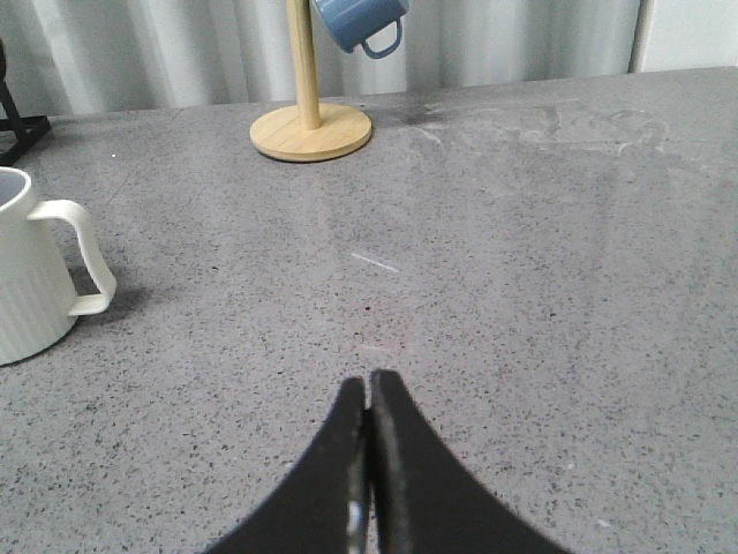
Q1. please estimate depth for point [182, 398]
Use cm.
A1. 31.4 centimetres from the camera.

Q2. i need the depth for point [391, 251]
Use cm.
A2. Roughly 41.8 centimetres.

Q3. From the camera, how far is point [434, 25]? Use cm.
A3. Around 69.7 centimetres.

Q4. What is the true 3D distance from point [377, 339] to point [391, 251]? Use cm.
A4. Close to 9.5 centimetres.

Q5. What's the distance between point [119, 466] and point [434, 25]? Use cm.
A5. Close to 60.6 centimetres.

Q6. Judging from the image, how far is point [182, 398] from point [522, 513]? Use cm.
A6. Straight line: 18.4 centimetres.

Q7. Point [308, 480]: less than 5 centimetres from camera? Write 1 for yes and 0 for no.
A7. 0

